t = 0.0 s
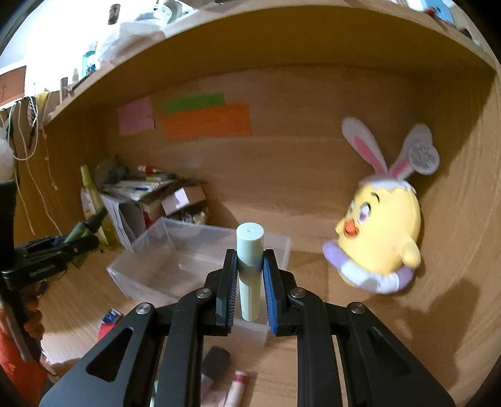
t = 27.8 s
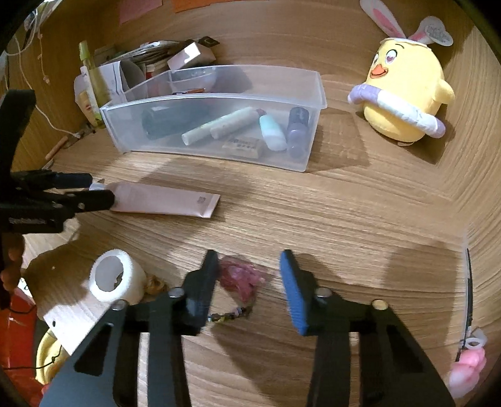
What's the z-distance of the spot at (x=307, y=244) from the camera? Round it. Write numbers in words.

Five inches

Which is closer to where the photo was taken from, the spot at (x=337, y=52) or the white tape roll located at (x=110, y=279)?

The white tape roll located at (x=110, y=279)

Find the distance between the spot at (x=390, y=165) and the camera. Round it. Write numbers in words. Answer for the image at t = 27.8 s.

Eight inches

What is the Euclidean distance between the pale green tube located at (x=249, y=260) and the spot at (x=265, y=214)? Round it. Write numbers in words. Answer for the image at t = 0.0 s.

Twelve inches

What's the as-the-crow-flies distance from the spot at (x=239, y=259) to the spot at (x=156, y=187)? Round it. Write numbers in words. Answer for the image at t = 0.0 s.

Thirteen inches

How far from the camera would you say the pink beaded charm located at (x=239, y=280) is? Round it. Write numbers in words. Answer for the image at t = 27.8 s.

Five inches

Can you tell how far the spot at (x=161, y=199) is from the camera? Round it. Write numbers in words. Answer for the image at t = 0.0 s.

Sixteen inches

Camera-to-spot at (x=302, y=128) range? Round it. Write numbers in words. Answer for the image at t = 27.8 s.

Six inches

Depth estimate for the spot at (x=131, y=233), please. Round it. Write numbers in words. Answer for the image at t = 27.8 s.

Six inches

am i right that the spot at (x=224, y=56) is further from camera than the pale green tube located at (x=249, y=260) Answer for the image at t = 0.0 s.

Yes

